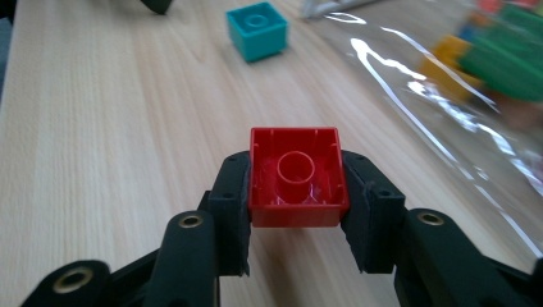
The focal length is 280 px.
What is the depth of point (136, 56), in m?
0.20
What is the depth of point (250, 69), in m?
0.19
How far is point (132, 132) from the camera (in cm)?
15.9
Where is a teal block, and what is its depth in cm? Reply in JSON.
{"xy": [256, 31], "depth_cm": 18.1}
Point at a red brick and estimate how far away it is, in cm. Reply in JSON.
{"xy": [295, 175], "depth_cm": 10.2}
